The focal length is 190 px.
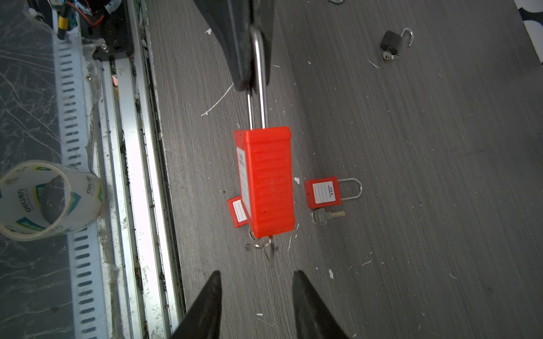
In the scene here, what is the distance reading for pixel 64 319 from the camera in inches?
9.60

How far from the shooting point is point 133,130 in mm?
290

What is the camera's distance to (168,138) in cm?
29.3

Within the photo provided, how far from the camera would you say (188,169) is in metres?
0.289

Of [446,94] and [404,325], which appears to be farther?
[446,94]

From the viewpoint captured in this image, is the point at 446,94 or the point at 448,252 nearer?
the point at 448,252

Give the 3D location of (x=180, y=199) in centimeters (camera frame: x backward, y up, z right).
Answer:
(-28.2, -3.9, -11.6)

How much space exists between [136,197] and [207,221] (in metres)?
0.107

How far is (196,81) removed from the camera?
0.312 m

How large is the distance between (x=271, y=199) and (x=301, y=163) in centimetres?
22.8

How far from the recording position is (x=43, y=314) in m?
0.243

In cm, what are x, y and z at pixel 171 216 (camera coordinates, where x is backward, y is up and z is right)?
(-28.1, -6.3, -13.0)

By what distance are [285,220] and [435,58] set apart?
460mm

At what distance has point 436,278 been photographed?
0.945ft

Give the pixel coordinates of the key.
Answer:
[266, 248]

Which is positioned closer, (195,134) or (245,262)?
(245,262)

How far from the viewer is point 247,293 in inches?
10.51

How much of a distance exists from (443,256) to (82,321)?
1.708 feet
